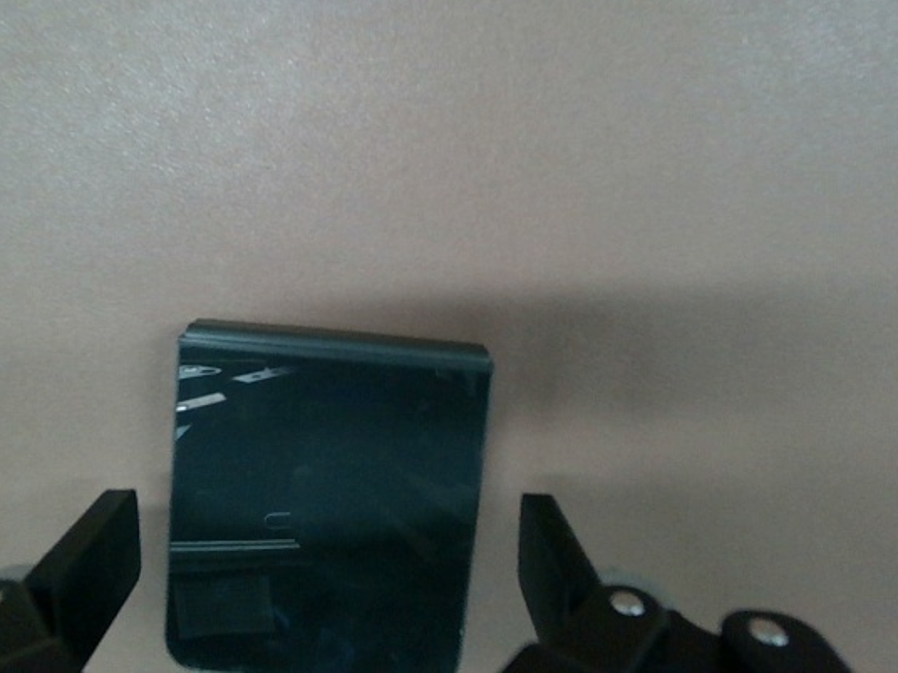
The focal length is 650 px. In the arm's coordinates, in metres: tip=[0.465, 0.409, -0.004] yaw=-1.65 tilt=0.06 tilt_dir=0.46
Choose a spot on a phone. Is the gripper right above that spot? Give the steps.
Phone: at (327, 498)
Where the gripper would land: (335, 509)
Gap right in the image: about -0.001 m
Gap up in the image: about 0.007 m
Image right, in the arm's axes = (cos(yaw), sin(yaw)) = (cos(-1.65), sin(-1.65)) = (-0.079, -0.997)
Image up, in the arm's axes = (-sin(yaw), cos(yaw)) = (0.997, -0.079)
Move = gap right * image right + gap up * image up = -0.001 * (-0.079, -0.997) + 0.007 * (0.997, -0.079) = (0.007, 0.000) m
Target = tip + move = (0.465, 0.409) + (0.007, 0.000) = (0.472, 0.409) m
Distance to move = sqrt(0.007^2 + 0.000^2) = 0.007 m
Lined up (within 0.02 m)? 0.007 < 0.02, so yes
